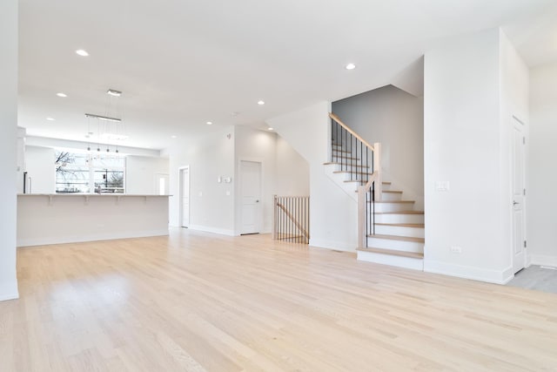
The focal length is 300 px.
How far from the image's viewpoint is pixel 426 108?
4.14 m

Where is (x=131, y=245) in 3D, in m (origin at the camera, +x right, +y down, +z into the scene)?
(-3.09, 1.25, 6.33)

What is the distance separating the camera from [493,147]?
11.7 ft

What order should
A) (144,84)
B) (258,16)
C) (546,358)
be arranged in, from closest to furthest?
(546,358)
(258,16)
(144,84)

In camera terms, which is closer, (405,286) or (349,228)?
(405,286)

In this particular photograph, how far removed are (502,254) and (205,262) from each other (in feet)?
12.9

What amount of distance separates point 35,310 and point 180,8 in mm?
3158

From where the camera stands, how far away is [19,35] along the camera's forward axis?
11.5 feet

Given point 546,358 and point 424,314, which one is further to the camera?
point 424,314

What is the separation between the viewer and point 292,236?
784cm

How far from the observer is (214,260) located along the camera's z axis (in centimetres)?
486

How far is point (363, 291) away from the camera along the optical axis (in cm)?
323

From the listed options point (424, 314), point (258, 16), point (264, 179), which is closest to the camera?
point (424, 314)

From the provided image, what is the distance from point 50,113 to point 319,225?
6.66 metres

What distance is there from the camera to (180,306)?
2801mm

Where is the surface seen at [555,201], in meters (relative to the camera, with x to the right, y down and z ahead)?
(4.00, 0.23, 4.32)

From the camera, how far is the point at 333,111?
738 cm

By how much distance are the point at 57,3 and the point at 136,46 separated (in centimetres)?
93

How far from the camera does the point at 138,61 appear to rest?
4.22 meters

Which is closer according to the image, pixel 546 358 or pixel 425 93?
pixel 546 358

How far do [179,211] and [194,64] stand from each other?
6896 mm

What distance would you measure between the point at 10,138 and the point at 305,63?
359 centimetres

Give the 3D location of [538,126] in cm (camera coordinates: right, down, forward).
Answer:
(390, -89, 450)
